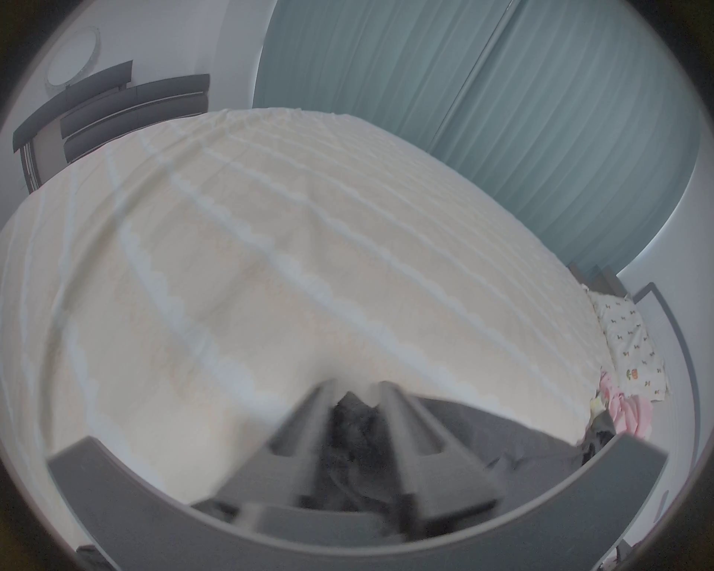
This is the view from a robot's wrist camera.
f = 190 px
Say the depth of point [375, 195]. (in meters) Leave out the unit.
0.261
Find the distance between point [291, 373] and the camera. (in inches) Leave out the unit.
3.9
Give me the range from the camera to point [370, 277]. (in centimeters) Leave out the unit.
16.1
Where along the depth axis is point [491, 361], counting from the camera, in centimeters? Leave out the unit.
15.3
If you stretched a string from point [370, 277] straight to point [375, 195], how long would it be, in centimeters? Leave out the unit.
15.9
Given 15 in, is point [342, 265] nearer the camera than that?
Yep.
